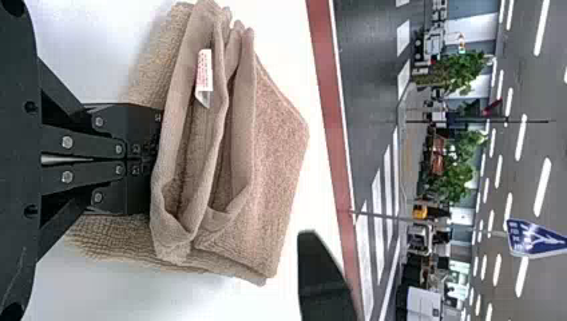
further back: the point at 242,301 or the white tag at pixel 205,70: the point at 242,301
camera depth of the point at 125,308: 0.23 m
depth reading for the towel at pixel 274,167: 0.32 m
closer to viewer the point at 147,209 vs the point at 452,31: the point at 147,209
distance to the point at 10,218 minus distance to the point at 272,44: -0.24 m
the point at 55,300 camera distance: 0.19 m
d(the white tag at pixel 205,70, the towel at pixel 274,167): 0.13 m
